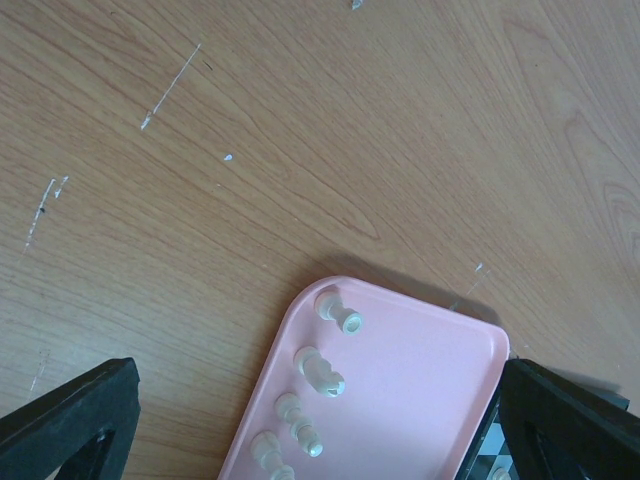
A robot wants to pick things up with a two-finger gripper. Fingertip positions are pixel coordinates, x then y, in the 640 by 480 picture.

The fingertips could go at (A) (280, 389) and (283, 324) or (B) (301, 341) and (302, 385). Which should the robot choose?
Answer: B

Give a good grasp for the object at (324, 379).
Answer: [[306, 392], [311, 329]]

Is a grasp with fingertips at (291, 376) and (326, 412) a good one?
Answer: No

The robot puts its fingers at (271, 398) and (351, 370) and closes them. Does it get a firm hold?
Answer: No

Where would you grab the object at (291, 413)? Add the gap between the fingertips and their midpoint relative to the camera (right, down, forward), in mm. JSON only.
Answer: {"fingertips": [[253, 407], [322, 426]], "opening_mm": 54, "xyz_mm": [-16, 106, 234]}

